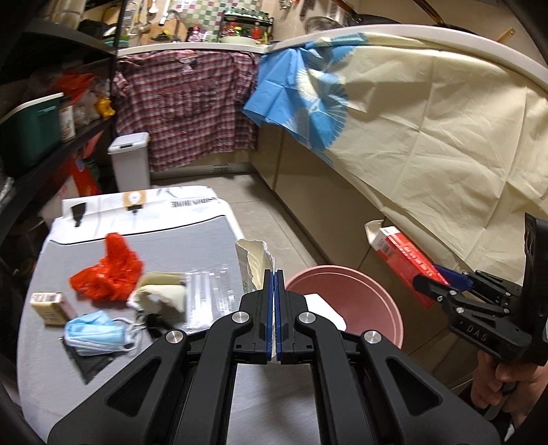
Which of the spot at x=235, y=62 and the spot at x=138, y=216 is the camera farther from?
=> the spot at x=235, y=62
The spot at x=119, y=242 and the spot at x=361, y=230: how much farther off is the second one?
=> ~12.7 in
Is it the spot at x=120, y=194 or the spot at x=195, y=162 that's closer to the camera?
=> the spot at x=120, y=194
